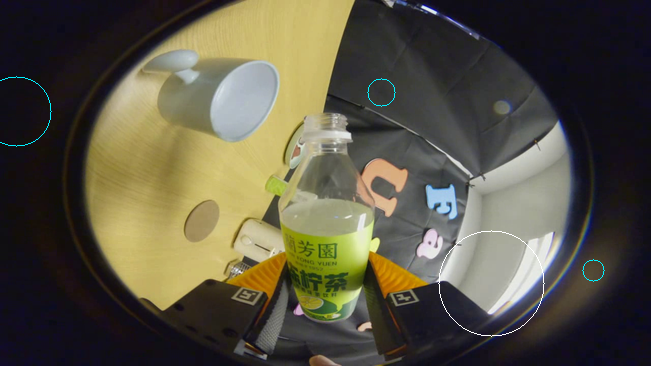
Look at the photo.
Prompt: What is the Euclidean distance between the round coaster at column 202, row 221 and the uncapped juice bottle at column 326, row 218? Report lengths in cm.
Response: roughly 34.9 cm

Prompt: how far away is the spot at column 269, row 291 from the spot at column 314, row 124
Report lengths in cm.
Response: roughly 12.6 cm

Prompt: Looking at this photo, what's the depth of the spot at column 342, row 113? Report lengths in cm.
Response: roughly 88.3 cm

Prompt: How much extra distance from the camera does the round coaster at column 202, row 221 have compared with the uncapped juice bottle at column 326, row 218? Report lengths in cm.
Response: roughly 18.7 cm

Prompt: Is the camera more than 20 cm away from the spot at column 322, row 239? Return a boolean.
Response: false

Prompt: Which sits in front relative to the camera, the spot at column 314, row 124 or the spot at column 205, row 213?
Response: the spot at column 314, row 124

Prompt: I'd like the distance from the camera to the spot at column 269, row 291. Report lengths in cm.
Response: roughly 7.6 cm

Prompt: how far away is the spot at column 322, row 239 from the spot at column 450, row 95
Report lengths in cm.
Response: roughly 113.3 cm

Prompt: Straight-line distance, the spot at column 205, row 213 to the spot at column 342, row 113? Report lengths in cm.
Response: roughly 89.6 cm

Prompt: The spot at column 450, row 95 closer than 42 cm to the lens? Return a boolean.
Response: false

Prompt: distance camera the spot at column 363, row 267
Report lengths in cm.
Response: roughly 10.3 cm

